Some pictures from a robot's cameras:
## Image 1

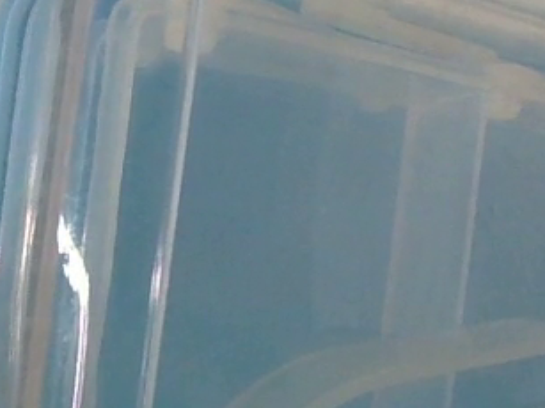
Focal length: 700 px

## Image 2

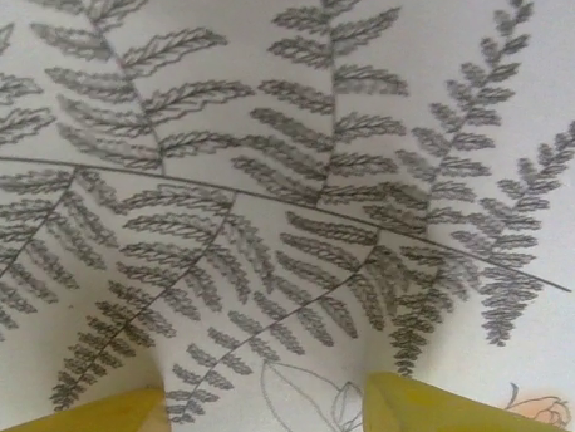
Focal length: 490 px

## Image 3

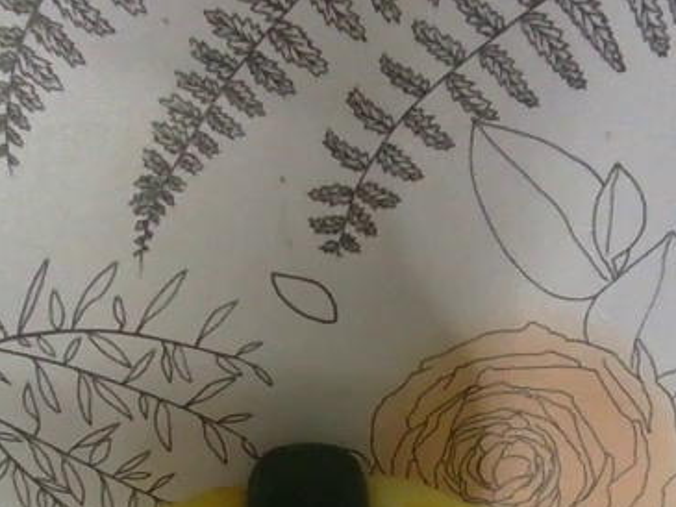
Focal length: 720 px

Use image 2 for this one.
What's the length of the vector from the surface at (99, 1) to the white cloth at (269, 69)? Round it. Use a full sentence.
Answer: As the crow flies, the surface at (99, 1) to the white cloth at (269, 69) is 1 inch.
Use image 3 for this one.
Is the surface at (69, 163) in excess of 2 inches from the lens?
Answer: yes
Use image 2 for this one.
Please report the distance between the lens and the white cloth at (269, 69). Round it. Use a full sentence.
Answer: The image puts the white cloth at (269, 69) at a depth of 3 inches.
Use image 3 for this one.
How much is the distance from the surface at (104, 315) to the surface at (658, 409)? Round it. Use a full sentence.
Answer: The straight-line distance between the surface at (104, 315) and the surface at (658, 409) is 3 inches.
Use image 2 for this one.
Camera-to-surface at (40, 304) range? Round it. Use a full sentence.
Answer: The depth at the surface at (40, 304) is 3 inches.
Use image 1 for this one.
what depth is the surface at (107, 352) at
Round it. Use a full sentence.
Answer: The range from the camera to the surface at (107, 352) is 3 inches.
